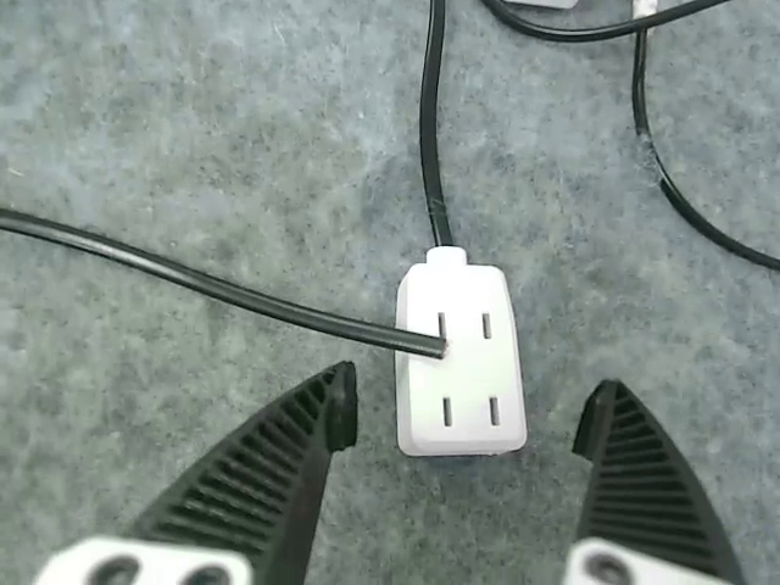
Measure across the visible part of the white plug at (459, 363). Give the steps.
Physical size ≈ 5.6 cm
Endpoints: (456, 247), (462, 453)
Size in pixels = sqrt((462 - 456)^2 + (453 - 247)^2) = 206 px
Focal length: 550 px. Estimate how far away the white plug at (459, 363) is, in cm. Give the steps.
Distance = focal length * physical size / size in pixels = 550 * 5.6 / 206 = 15.0 cm
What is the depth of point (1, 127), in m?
0.149
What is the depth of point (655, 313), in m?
0.175
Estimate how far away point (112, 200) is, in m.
0.150
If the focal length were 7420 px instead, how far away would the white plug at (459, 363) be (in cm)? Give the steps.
Distance = focal length * physical size / size in pixels = 7420 * 5.6 / 206 = 201.7 cm
